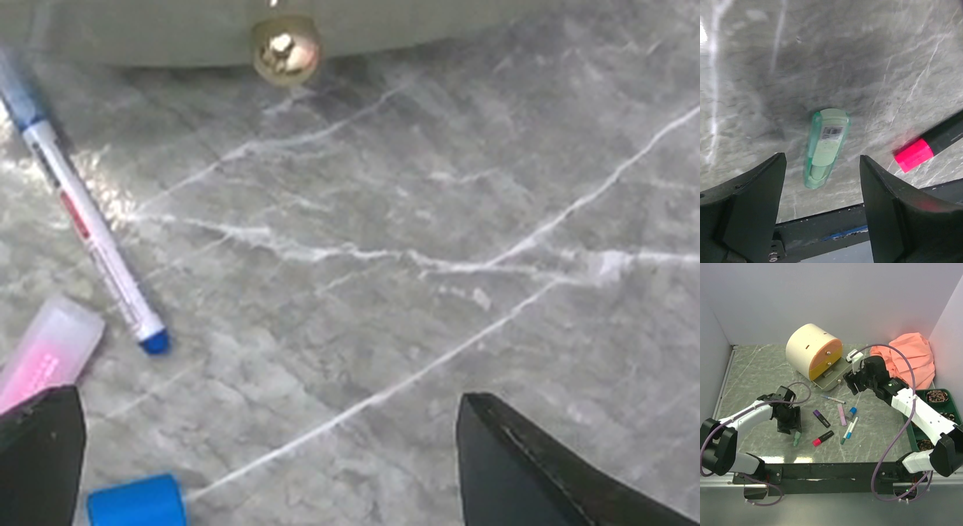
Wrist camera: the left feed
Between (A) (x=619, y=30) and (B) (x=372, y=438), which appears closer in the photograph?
(B) (x=372, y=438)

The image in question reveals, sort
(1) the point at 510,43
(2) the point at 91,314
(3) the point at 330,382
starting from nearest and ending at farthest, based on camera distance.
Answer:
1. (2) the point at 91,314
2. (3) the point at 330,382
3. (1) the point at 510,43

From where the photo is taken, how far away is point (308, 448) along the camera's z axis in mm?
340

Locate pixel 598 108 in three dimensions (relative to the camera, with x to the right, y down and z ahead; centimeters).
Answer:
(10.0, -6.2, 37.8)

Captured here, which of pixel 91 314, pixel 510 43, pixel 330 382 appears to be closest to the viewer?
pixel 91 314

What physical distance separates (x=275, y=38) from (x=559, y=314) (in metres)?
0.160

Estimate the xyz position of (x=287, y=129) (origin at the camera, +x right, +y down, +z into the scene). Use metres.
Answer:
(-0.024, -0.051, 0.352)

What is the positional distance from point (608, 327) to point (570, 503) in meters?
0.284

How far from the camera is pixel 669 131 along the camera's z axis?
38.4cm

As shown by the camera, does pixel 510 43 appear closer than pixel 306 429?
No

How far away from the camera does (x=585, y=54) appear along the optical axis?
0.380m

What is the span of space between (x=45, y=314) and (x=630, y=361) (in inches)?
8.91

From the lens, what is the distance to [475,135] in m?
0.367

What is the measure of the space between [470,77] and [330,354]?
0.123 m

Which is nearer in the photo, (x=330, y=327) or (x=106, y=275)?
(x=106, y=275)

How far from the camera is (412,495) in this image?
0.346 meters

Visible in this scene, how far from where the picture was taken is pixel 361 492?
1.122ft

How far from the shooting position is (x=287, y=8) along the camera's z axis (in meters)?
0.276

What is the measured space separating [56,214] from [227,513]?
0.413ft

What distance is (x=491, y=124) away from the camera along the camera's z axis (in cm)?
36.9

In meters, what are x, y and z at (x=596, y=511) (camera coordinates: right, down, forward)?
(0.025, 0.026, 0.095)

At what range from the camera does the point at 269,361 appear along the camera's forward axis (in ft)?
1.117

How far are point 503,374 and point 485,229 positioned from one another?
5.7cm
